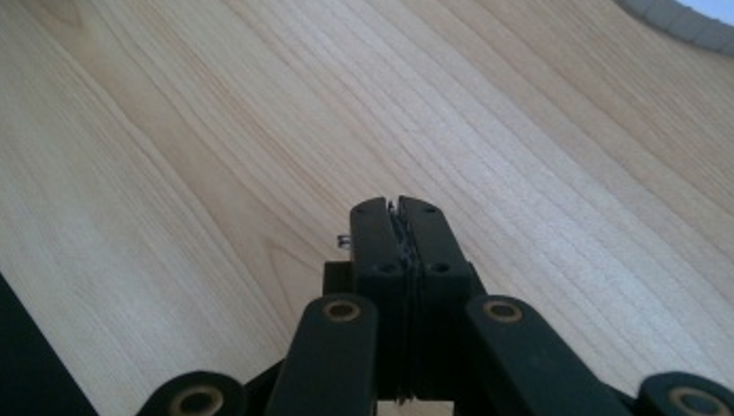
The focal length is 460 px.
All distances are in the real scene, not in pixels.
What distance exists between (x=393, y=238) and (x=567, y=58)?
0.446 ft

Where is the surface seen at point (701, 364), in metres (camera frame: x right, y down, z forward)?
(0.118, 0.055, 0.165)

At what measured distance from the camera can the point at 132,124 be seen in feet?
0.67

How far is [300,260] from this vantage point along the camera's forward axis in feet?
0.61

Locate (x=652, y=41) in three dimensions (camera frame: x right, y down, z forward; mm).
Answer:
(112, -65, 183)

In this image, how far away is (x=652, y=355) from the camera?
0.17m

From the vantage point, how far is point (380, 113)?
0.19 meters

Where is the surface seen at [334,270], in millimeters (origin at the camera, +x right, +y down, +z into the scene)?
(-7, 13, 95)

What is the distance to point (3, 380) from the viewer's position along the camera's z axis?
0.20 meters

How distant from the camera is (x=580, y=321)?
0.563 ft

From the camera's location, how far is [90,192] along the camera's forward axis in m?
0.20

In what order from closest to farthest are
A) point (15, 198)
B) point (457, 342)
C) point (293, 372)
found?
point (293, 372) < point (457, 342) < point (15, 198)

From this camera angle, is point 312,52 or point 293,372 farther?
point 312,52

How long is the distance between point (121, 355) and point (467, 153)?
0.541ft

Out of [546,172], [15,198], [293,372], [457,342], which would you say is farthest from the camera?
[15,198]

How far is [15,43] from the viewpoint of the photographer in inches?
8.50

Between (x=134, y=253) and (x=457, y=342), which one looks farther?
(x=134, y=253)

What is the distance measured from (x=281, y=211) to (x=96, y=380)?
10.5cm

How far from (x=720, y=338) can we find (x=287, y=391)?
0.18 meters

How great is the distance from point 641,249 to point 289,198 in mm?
136

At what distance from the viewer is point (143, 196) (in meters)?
0.20

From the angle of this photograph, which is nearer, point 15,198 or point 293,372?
point 293,372

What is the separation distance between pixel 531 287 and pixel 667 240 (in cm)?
5.2
